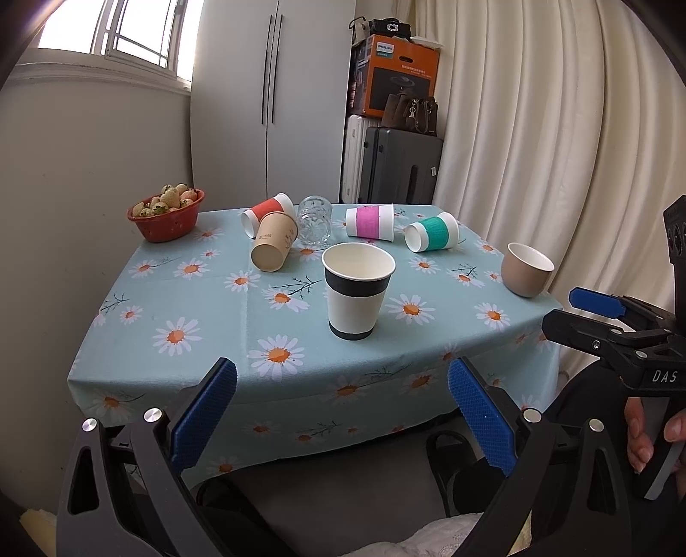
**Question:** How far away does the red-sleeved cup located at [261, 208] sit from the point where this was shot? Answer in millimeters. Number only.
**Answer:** 472

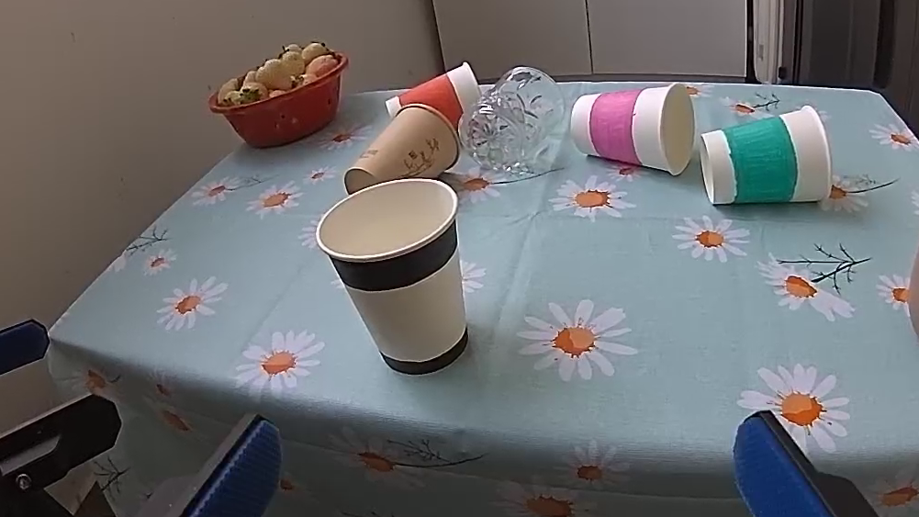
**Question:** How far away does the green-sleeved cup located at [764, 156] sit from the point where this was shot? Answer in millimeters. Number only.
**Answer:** 367

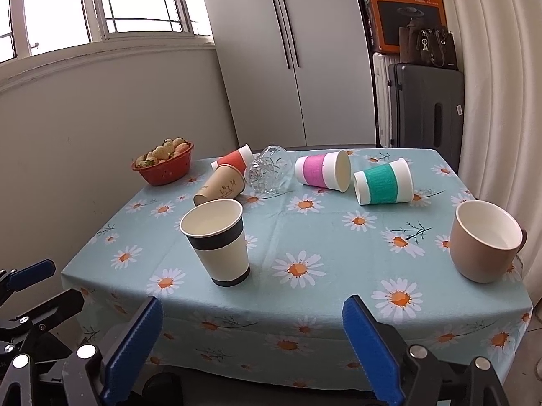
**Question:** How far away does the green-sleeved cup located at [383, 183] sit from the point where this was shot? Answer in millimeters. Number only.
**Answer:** 356

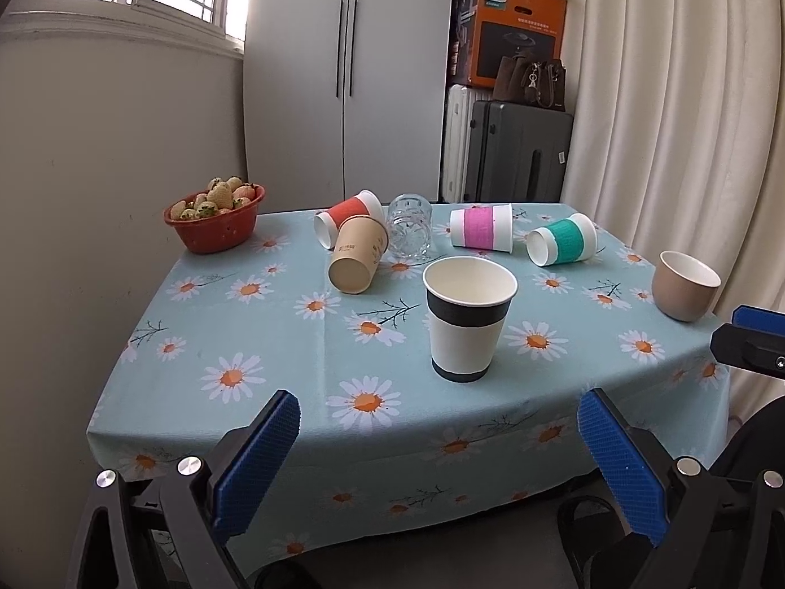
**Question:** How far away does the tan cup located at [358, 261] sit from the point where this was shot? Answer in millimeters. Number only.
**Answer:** 378

